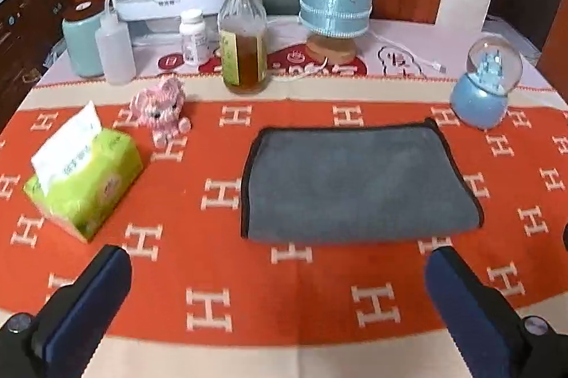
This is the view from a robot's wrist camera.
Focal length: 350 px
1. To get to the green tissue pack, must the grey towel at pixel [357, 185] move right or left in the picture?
Left.
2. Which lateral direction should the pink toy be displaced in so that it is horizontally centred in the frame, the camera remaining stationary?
Right.
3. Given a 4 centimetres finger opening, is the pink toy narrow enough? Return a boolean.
False
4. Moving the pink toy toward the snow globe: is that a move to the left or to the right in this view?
Right.
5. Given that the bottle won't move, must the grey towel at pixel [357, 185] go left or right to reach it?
Left.
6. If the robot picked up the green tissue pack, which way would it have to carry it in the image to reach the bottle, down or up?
Up.
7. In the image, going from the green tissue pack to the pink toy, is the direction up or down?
Up.
